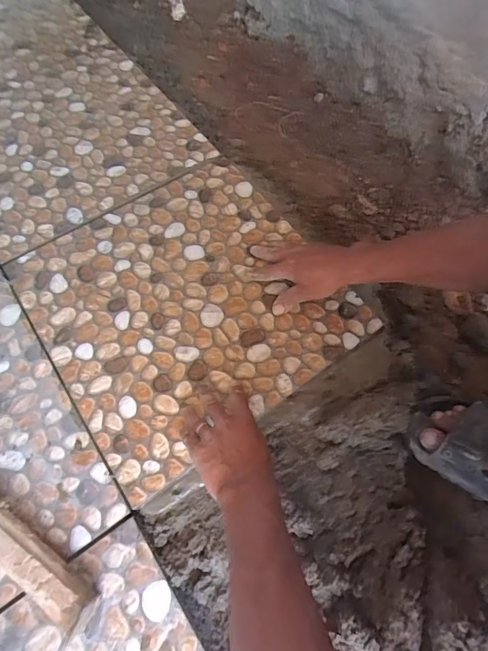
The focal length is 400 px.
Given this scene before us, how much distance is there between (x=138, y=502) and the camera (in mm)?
458

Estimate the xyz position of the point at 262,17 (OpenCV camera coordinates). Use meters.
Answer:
(0.044, -0.712, 0.898)

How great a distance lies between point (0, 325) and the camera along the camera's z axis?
54.6cm

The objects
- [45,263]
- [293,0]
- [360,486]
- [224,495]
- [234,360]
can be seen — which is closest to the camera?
[224,495]

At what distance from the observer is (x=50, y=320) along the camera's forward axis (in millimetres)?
550

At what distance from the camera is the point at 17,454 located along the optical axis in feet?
1.56

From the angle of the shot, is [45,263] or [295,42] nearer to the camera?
[45,263]

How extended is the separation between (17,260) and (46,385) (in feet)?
0.69

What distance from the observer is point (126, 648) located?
400mm

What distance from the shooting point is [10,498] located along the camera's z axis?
45.5 centimetres

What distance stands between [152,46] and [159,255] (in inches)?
22.16

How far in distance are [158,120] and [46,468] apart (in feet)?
1.98

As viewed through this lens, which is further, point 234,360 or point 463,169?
point 463,169

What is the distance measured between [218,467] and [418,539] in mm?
225

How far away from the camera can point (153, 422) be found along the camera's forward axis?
19.47 inches

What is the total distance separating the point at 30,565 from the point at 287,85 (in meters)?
0.94

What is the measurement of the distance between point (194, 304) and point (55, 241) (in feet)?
0.81

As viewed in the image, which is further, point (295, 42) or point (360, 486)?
point (295, 42)

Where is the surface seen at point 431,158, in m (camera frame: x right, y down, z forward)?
(0.337, -0.302, 0.707)

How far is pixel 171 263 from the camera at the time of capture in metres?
0.59

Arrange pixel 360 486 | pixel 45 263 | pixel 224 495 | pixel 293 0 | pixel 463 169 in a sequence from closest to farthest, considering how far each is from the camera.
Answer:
pixel 224 495 < pixel 360 486 < pixel 45 263 < pixel 463 169 < pixel 293 0

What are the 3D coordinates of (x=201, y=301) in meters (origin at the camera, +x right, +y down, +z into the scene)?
(-0.060, -0.035, 0.565)

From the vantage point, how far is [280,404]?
0.51 metres
